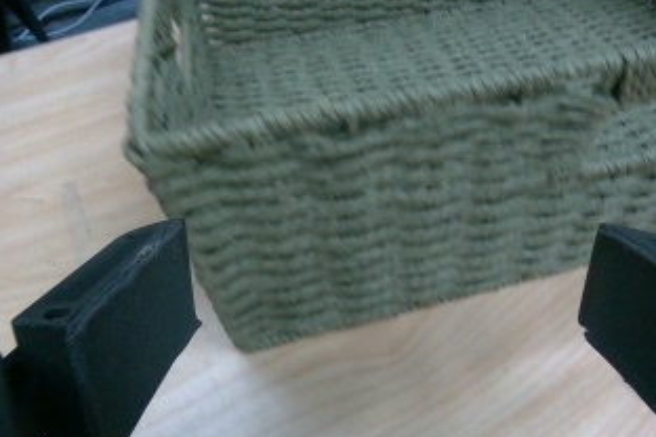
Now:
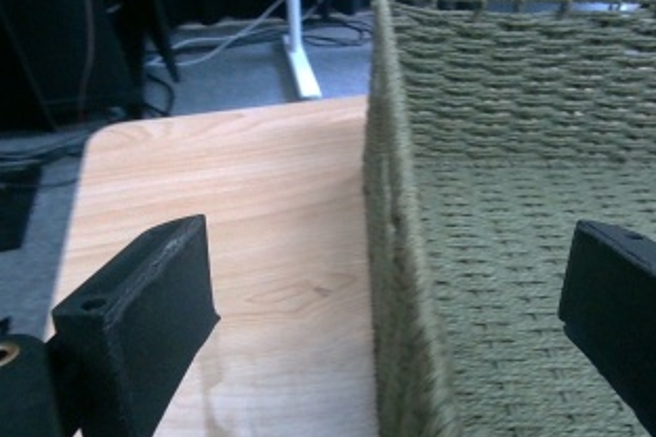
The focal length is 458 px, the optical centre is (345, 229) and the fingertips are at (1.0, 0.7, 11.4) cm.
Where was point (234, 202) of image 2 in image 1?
[87, 110]
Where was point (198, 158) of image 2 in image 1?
[47, 82]
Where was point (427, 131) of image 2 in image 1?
[250, 12]
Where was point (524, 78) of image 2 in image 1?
out of view
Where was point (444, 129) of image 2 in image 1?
[262, 6]
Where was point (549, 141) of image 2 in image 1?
[359, 4]
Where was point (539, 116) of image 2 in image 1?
out of view
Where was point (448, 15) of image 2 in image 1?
out of view
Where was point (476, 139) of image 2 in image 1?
[294, 13]
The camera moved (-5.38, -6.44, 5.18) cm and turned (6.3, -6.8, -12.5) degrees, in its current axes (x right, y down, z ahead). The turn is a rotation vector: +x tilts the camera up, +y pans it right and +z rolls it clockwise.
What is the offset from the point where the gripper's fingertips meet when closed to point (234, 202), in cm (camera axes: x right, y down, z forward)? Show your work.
Same point in image 1: (87, 110)
Lens distortion: small
With the camera's turn undone = (87, 110) rotated by (-6.3, 6.8, 12.5) degrees = (183, 124)
Disparity in y = 124 − 202 = -78 px
Pixels from centre = 124 − 229 = -105 px
Depth = (focal length × move down − pixels from centre × move ahead) ÷ disparity = (458 × (-6.44) − (-105) × 5.18) ÷ (-78) = (-2949.52 − (-543.9)) ÷ (-78) = -2405.62 ÷ (-78) = 30.8 cm
Right of the camera = (x − centre x) × depth ÷ focal length = (234 − 345) × 30.8 ÷ 458 = -7.5 cm
Down from the camera = (y − centre y) × depth ÷ focal length = (202 − 229) × 30.8 ÷ 458 = -1.8 cm
Offset = (right, down, depth) − fingertips = (-7.5, -1.8, 30.8) − (1.0, 0.7, 11.4) = (-8.5, -2.5, 19.4) cm
Between the fingers? no
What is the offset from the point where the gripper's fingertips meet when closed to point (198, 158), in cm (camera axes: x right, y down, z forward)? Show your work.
Same point in image 1: (47, 82)
Lens distortion: small
With the camera's turn undone = (47, 82) rotated by (-6.3, 6.8, 12.5) degrees = (156, 93)
Disparity in y = 93 − 158 = -65 px
Pixels from centre = 93 − 229 = -136 px
Depth = (focal length × move down − pixels from centre × move ahead) ÷ disparity = (458 × (-6.44) − (-136) × 5.18) ÷ (-65) = (-2949.52 − (-704.48)) ÷ (-65) = -2245.04 ÷ (-65) = 34.5 cm
Right of the camera = (x − centre x) × depth ÷ focal length = (198 − 345) × 34.5 ÷ 458 = -11.1 cm
Down from the camera = (y − centre y) × depth ÷ focal length = (158 − 229) × 34.5 ÷ 458 = -5.3 cm
Offset = (right, down, depth) − fingertips = (-11.1, -5.3, 34.5) − (1.0, 0.7, 11.4) = (-12.1, -6.0, 23.1) cm
Between the fingers? no
